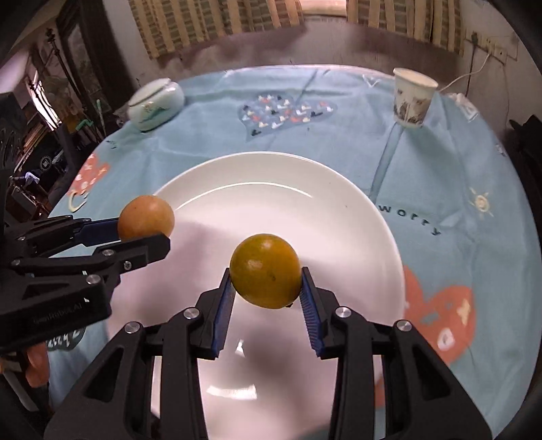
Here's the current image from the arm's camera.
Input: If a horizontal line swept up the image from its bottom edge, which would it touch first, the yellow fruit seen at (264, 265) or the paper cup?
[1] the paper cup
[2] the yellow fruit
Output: 2
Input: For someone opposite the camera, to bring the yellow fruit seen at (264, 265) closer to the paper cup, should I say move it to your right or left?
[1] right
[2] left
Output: 2
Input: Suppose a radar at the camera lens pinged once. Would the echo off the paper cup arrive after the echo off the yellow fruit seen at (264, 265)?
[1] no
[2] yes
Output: 2
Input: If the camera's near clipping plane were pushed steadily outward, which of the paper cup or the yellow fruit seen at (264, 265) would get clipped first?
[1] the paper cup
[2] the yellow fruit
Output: 2
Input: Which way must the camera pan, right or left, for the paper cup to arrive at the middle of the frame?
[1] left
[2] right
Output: 2
